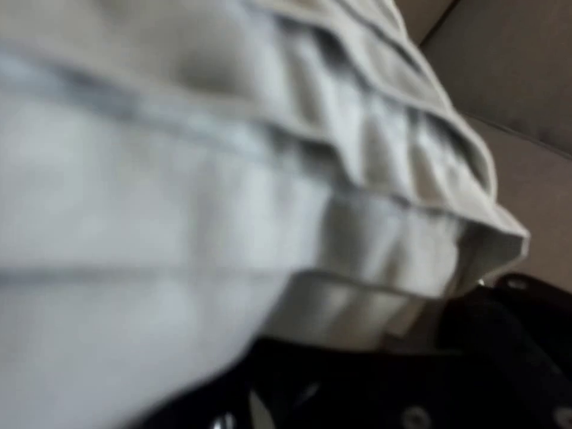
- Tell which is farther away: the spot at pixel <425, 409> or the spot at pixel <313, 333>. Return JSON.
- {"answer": "spot at pixel <313, 333>"}
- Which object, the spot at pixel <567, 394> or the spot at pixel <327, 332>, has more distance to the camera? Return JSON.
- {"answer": "spot at pixel <327, 332>"}
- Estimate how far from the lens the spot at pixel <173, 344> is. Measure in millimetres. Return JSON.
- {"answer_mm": 86}
